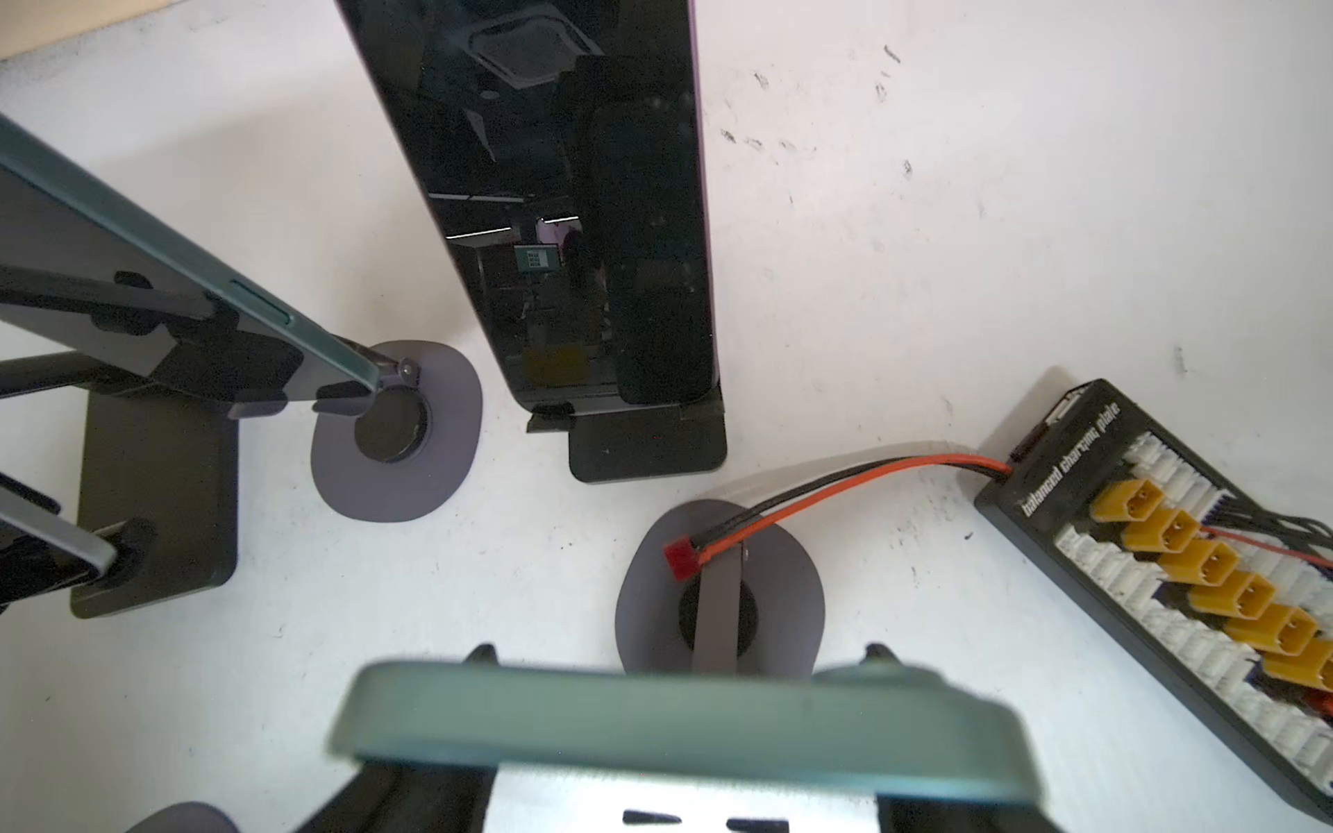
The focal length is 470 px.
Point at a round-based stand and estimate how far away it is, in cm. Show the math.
Pixel: (391, 461)
Edge pixels: (386, 521), (406, 340)
Apparent size = sqrt((406 - 386)^2 + (521 - 340)^2) = 182 px
Real size ≈ 8.2 cm
Distance = focal length * real size / apparent size = 470 * 8.2 / 182 = 21.2 cm
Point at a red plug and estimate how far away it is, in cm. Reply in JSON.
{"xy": [682, 559], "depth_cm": 17.8}
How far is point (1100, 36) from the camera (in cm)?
24.5
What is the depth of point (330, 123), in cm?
27.0
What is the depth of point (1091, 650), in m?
0.180
